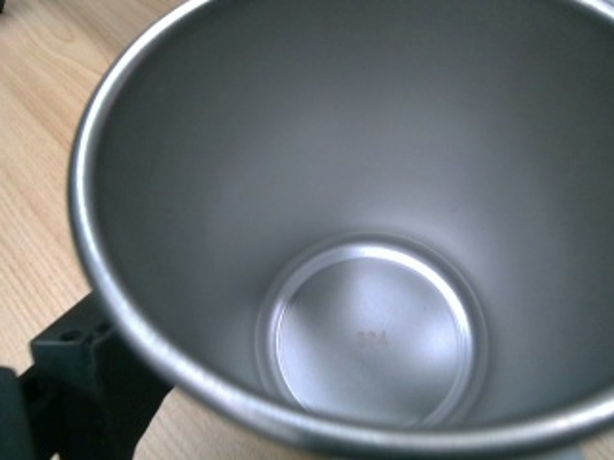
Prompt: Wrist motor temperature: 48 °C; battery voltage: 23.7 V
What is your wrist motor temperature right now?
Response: My wrist motor temperature is 48 °C.

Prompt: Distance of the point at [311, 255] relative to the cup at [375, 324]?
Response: 2.8 cm

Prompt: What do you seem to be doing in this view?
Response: I seem to be looking down into an empty metal container, perhaps to inspect it or handle it.

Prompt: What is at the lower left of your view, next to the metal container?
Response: A black, angular mechanical part is next to the metal container.

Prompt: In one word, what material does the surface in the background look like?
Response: Wood

